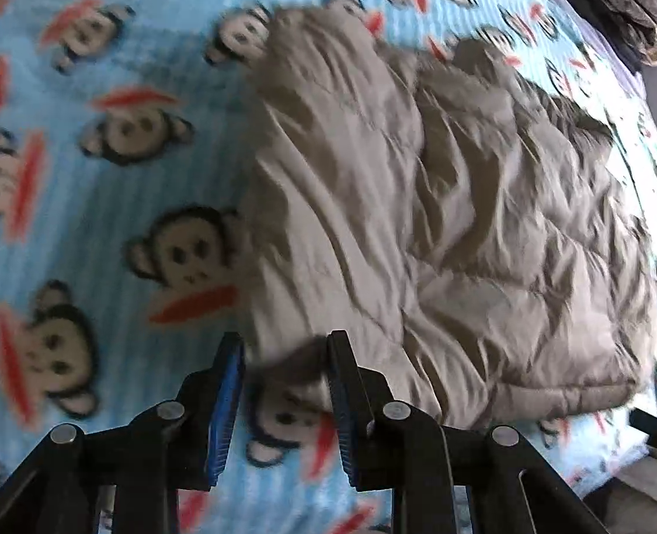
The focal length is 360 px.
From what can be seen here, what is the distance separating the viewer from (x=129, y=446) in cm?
5.9

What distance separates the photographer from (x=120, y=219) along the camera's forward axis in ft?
0.632

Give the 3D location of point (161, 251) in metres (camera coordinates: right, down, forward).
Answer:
(-0.101, -0.009, 0.202)

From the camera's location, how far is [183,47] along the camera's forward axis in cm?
22.3

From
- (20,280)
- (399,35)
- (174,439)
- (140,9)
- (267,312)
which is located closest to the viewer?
(174,439)

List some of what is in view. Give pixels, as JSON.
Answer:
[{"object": "puffy beige quilted garment", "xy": [447, 224]}]

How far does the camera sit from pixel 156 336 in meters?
0.192

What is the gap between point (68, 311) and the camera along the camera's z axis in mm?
170

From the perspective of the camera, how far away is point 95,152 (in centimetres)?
19.0

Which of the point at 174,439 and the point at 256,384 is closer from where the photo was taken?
the point at 174,439

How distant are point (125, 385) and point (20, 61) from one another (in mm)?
265

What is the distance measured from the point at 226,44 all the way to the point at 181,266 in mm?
181

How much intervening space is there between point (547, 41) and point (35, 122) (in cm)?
69.5

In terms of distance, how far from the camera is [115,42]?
0.201 metres

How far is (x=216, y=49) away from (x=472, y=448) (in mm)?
292

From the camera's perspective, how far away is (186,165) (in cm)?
21.5

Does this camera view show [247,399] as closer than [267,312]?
No

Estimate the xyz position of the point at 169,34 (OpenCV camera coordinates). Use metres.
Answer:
(-0.121, -0.184, 0.219)
